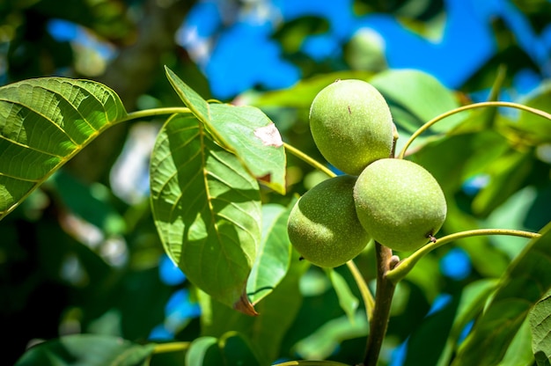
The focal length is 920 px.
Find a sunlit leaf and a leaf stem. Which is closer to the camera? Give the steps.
Sunlit leaf: pixel (205, 209), depth ≈ 49.7 cm
Leaf stem: pixel (446, 239), depth ≈ 44.0 cm
Depths: 44.0 < 49.7
Closer: leaf stem
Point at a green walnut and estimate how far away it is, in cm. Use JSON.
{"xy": [351, 125], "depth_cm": 43.6}
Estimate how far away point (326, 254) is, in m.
0.434
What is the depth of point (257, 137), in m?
0.413
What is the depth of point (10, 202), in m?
0.454
